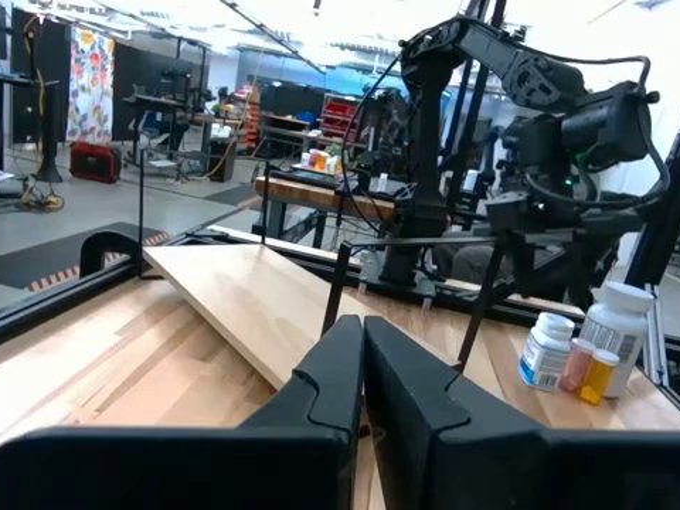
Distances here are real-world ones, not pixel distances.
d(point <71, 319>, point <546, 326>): 535 mm
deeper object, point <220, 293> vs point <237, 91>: point <237, 91>
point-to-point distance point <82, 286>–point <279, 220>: 1420 mm
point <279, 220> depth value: 1944 mm
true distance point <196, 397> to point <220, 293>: 145 mm
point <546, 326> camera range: 534 mm
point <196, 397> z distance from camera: 407 mm
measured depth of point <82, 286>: 537 mm
